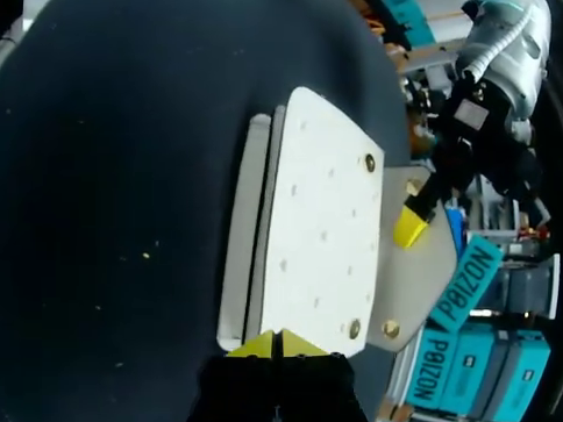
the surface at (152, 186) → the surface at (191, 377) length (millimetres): 138
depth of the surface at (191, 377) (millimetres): 141
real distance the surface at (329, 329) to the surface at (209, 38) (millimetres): 257
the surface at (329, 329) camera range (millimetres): 157
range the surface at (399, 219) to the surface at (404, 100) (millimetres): 590
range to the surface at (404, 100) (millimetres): 623
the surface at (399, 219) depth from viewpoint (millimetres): 216
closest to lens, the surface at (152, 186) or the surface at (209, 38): surface at (152, 186)
